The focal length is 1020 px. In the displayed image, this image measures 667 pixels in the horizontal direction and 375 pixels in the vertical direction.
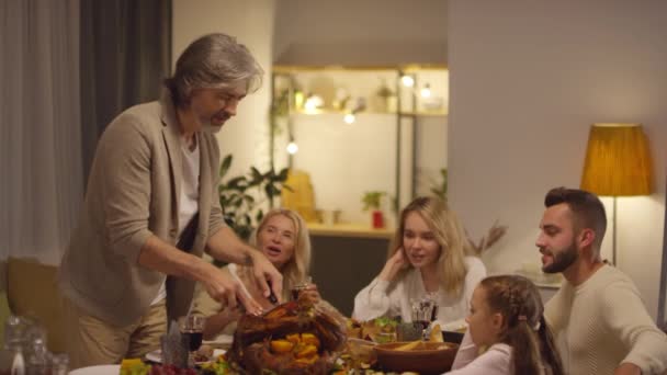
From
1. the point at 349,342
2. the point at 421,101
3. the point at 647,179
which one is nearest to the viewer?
the point at 349,342

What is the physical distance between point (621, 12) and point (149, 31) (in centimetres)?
248

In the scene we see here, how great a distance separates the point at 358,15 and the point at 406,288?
3.73 m

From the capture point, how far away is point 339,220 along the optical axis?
7438 mm

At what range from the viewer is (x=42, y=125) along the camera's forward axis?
15.4 feet

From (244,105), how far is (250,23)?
0.60 m

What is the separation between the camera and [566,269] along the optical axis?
10.1 ft

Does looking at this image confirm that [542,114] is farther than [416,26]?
No

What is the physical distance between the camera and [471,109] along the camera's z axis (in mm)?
5168

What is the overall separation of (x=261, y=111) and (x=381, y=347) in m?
4.74

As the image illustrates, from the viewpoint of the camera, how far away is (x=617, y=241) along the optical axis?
4.98 meters

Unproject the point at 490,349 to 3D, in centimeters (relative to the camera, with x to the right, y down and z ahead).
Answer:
(38, 39, 244)

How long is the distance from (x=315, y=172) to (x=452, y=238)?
3.64 m

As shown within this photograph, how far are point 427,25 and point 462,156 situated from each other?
2.23m

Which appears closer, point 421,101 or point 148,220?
point 148,220

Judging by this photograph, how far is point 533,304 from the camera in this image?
2.49 meters

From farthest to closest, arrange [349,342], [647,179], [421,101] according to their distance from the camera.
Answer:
[421,101] > [647,179] > [349,342]

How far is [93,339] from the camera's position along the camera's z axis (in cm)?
281

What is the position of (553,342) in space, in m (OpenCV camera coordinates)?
(0.54, 0.38, 2.49)

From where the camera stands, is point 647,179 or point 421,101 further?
point 421,101

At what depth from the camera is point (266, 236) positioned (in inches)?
154

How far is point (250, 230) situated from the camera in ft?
20.0

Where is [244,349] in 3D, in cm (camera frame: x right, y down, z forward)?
(-21, 39, 242)
